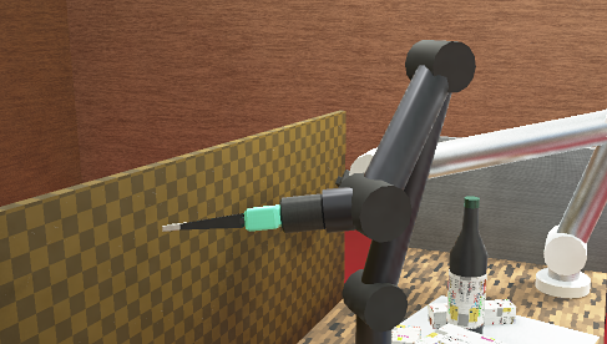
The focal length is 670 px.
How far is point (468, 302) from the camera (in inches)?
50.90

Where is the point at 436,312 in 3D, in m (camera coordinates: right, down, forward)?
(0.282, 0.297, 1.390)

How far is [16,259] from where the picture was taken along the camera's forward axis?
0.935 metres

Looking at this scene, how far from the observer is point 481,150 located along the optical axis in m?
1.458

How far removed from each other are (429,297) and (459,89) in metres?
0.652

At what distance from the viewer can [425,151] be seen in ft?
3.611

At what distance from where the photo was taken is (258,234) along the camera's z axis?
153.8cm

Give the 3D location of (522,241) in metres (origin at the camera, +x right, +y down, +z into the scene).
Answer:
(0.600, 0.189, 1.780)

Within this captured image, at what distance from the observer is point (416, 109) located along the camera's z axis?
1.031 meters

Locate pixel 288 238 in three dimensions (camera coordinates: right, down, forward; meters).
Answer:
(-0.036, 0.167, 1.681)

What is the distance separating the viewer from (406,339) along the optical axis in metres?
1.289

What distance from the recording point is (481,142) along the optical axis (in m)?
1.463

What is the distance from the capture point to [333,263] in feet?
6.466
